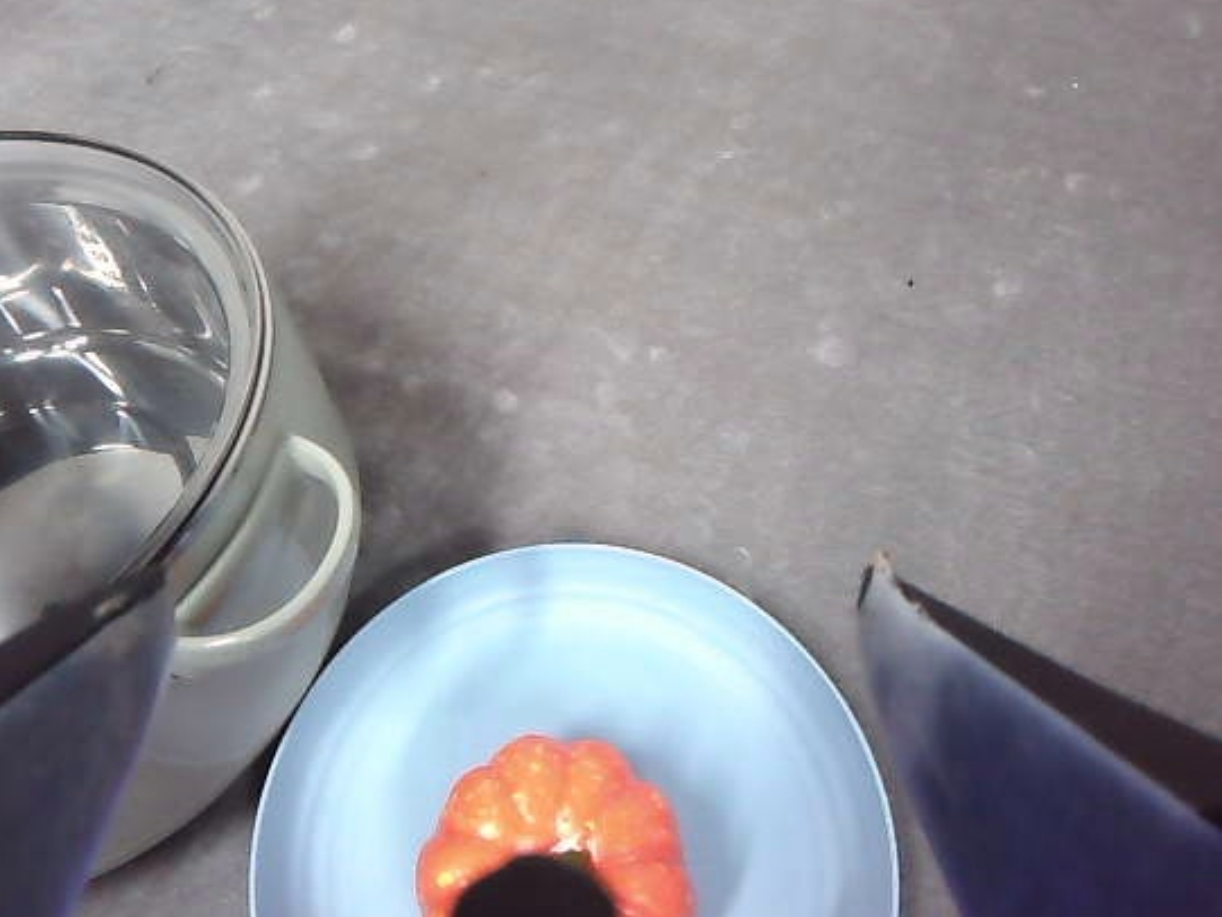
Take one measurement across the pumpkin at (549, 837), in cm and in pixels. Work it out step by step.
Actual span ≈ 7.1 cm
Edge pixels: (430, 837), (678, 837)
Span in the image = 678 − 430 = 248 px
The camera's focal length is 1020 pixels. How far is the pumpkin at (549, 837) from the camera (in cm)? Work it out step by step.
Depth = focal length × actual span / span in the image = 1020 × 7.1 / 248 = 29.2 cm
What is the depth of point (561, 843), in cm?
28.3
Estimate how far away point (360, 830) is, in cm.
34.5
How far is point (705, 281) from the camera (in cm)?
48.0
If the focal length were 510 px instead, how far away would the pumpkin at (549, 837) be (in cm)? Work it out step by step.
Depth = focal length × actual span / span in the image = 510 × 7.1 / 248 = 14.6 cm
